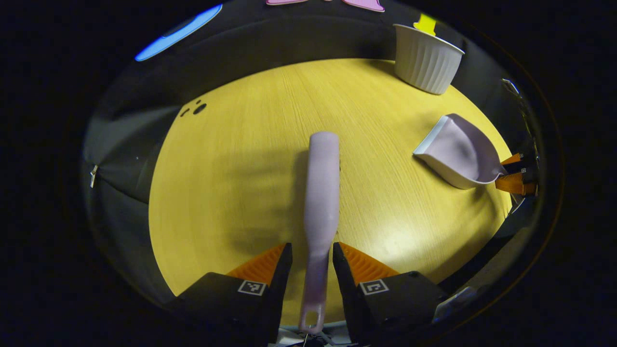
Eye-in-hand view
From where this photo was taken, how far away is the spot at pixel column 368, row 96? roughly 26.1 centimetres
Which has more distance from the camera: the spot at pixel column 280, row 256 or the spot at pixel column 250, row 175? the spot at pixel column 250, row 175
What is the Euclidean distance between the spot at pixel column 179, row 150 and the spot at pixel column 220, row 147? roughly 14.8 centimetres
